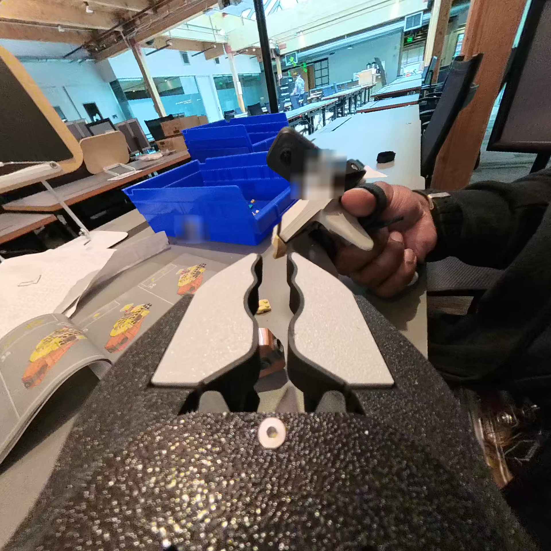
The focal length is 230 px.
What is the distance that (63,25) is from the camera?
4.638m

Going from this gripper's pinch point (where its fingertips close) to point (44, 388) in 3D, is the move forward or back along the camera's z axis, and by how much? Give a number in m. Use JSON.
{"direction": "forward", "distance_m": 0.047}

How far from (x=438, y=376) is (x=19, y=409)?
0.292m

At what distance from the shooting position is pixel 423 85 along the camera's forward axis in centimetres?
361.9

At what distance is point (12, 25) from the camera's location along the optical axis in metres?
4.356

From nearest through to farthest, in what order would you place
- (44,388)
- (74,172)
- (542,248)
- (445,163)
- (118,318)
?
(542,248), (44,388), (118,318), (445,163), (74,172)

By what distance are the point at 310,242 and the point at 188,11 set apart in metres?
7.302

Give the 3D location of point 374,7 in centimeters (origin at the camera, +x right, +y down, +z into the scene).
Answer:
(197.3, -535.6, 462.7)

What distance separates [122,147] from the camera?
177.0 cm

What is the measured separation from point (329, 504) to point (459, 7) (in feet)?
25.160

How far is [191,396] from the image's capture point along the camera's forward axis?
60mm

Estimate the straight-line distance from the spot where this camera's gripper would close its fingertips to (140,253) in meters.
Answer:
0.357

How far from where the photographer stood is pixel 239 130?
2.067ft

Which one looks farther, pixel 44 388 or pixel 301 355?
pixel 44 388

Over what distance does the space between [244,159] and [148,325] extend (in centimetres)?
40.2

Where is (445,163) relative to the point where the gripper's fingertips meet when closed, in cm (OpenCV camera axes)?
(97.1, -63.0, 117.6)

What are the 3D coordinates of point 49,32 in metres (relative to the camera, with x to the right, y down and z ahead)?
(-4.725, -5.067, 4.827)

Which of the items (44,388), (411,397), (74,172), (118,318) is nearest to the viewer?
(411,397)

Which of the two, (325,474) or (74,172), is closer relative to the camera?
(325,474)

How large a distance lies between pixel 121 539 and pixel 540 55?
94.7 centimetres

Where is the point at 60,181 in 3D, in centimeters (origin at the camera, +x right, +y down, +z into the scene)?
(-181.6, -79.6, 195.2)

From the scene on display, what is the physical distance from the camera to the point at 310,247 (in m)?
0.188

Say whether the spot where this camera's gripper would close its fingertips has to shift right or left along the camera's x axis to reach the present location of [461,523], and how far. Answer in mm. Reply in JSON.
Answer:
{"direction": "right", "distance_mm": 31}

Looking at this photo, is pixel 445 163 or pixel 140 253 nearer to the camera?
pixel 140 253

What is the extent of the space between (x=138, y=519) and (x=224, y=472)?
14mm

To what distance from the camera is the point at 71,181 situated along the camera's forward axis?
1.992 m

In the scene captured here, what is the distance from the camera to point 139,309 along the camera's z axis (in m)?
0.298
